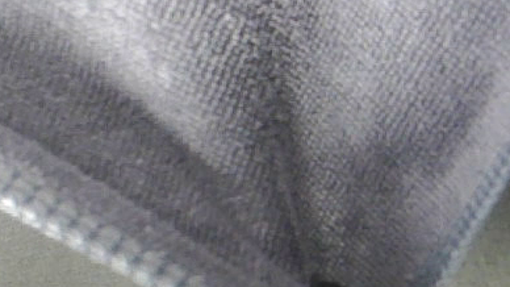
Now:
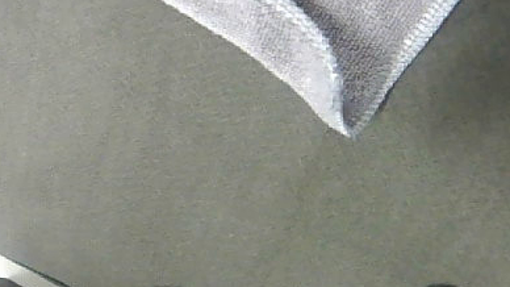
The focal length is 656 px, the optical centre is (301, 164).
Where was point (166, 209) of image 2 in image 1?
[62, 270]
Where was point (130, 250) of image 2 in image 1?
out of view
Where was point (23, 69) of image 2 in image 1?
out of view
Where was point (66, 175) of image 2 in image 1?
out of view
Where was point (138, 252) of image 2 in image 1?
out of view
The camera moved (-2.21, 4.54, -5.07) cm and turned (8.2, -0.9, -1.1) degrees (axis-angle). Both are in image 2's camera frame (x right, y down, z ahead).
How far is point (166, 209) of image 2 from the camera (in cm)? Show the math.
Match in image 1: (62, 270)
Lens distortion: small
Corrected for the turn = (62, 270) rotated by (-8.2, 0.9, 1.1) degrees = (63, 364)
Shift in y = 364 - 209 = 155 px
Pixels from centre = 364 - 164 = 200 px
Depth = (focal length × move down - pixels from centre × move ahead) / shift = (656 × 4.54 - 200 × (-5.07)) / 155 = (2978.24 - (-1014)) / 155 = 3992.24 / 155 = 25.8 cm
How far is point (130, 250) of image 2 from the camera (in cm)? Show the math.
Match in image 1: out of view, so can't triangulate
Estimated depth ≈ 27.7 cm
